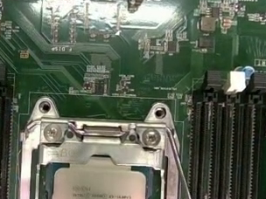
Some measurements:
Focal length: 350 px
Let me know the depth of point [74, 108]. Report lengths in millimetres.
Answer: 166 mm
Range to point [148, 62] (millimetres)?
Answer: 174 mm
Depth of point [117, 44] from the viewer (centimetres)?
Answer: 17.2 cm
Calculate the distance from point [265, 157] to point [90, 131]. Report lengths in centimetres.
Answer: 8.2 cm
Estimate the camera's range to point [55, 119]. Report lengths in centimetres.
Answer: 15.9 cm
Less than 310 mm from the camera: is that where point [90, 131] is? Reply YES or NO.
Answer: YES
